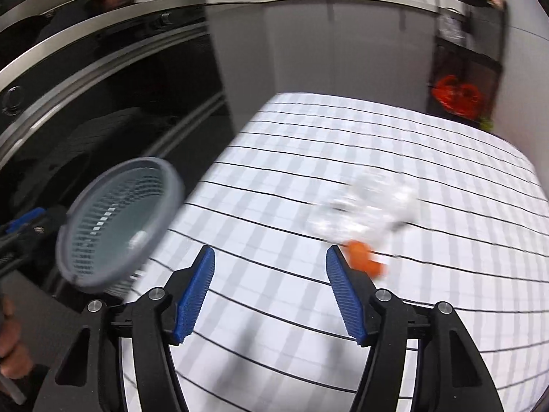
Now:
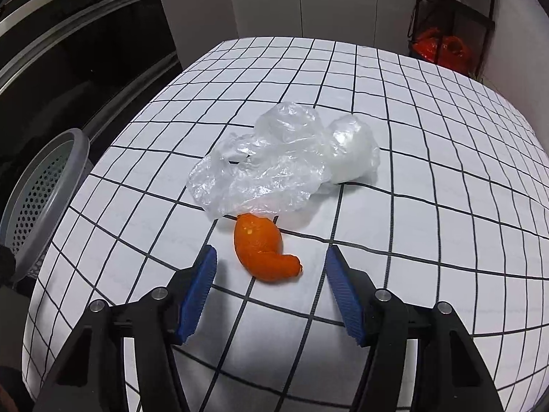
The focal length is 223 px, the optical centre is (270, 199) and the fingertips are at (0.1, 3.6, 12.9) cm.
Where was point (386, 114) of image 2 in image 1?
[420, 173]
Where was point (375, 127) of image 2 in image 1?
[414, 184]
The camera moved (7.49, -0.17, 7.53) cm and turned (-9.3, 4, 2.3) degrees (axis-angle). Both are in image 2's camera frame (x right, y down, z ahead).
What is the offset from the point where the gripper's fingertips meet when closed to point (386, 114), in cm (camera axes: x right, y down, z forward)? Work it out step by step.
Same point in image 1: (420, 173)
Lens distortion: too large to triangulate
Depth by eye ≈ 19.8 cm
Right of the camera ≈ 12.1 cm
Down from the camera ≈ -8.9 cm
From the fingertips = (right, down, depth) - fingertips = (12.1, -8.9, 19.8) - (0.1, 3.6, 12.9) = (12.0, -12.5, 6.9) cm
Would the fingertips close on that exact spot? no
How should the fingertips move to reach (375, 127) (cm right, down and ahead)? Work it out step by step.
Same point in image 1: (414, 184)
Lens distortion: too large to triangulate
Depth by eye ≈ 18.7 cm
Right of the camera ≈ 10.0 cm
Down from the camera ≈ -6.8 cm
From the fingertips = (right, down, depth) - fingertips = (10.0, -6.8, 18.7) - (0.1, 3.6, 12.9) = (9.9, -10.4, 5.8) cm
Would the fingertips close on that exact spot? no
